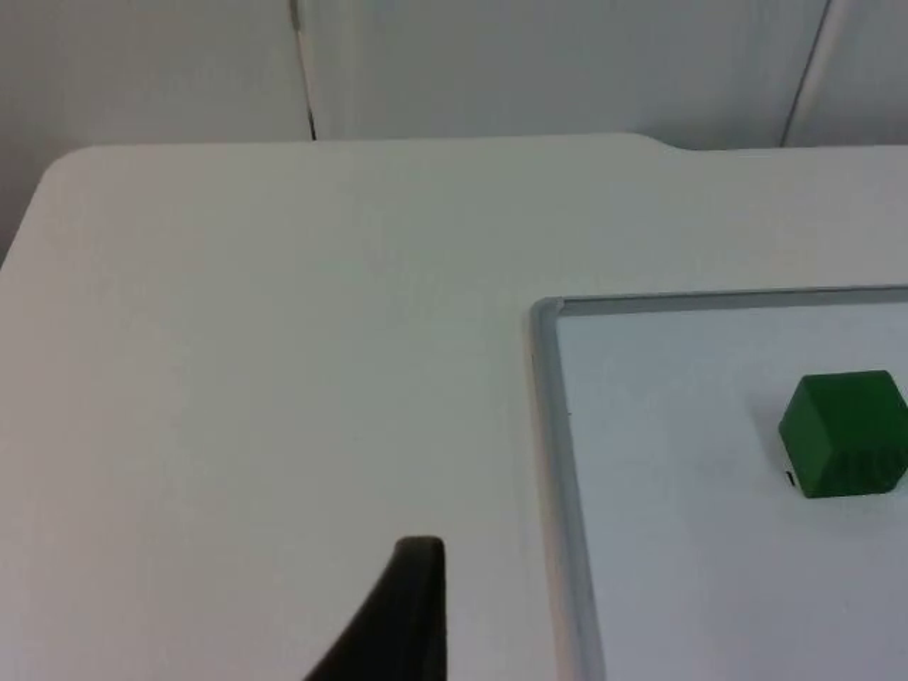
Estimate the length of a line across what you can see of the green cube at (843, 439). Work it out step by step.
Physical size ~ 6.7 cm
Opposite edges: (839, 373), (847, 495)
Apparent size = sqrt((847 - 839)**2 + (495 - 373)**2) = 122 px
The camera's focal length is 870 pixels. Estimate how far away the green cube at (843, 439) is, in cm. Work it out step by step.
Distance from the camera = focal length * physical size / apparent size = 870 * 6.7 / 122 = 47.8 cm
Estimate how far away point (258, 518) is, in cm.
48.8
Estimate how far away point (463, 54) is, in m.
0.67
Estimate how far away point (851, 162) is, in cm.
70.7
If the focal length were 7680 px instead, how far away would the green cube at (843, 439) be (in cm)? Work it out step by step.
Distance from the camera = focal length * physical size / apparent size = 7680 * 6.7 / 122 = 421.8 cm
